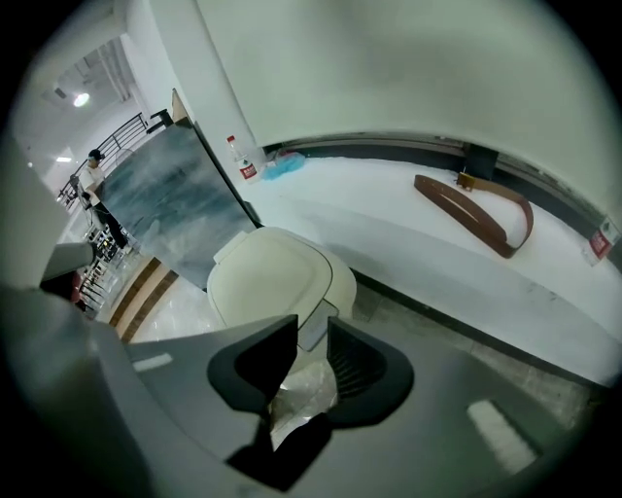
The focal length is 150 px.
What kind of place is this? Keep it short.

indoors, beside a white ledge

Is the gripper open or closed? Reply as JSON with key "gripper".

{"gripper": "open"}

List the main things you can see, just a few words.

trash bin, brown belt, two bottles, blue plastic, grey panel, person

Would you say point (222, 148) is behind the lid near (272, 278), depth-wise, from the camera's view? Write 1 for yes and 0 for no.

1

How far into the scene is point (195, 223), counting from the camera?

About 58.9cm from the camera.

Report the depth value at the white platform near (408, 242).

Approximately 26.8cm.

